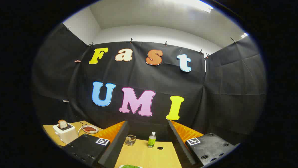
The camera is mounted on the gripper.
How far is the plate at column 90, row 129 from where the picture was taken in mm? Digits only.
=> 567
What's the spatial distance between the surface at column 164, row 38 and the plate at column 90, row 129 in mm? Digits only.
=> 1726
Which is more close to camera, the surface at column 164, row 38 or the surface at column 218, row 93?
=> surface at column 218, row 93
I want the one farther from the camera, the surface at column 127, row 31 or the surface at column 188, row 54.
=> surface at column 127, row 31
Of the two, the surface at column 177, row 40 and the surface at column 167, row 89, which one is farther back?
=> surface at column 177, row 40
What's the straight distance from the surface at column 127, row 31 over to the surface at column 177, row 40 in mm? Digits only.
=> 909
